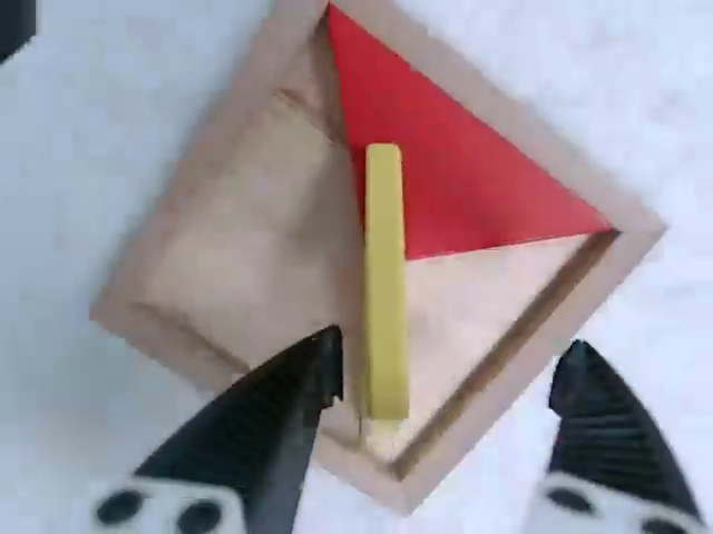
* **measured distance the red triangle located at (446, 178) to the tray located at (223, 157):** 0.062 m
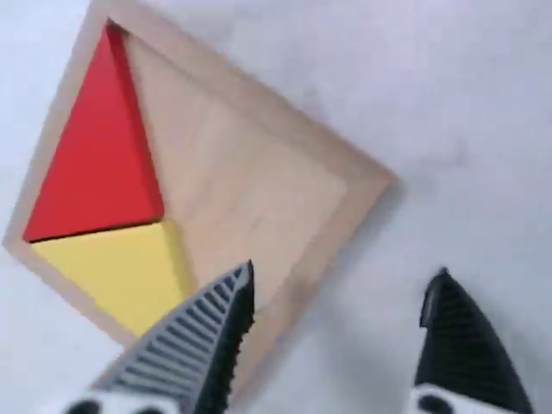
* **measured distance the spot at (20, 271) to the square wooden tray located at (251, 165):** 0.126 m
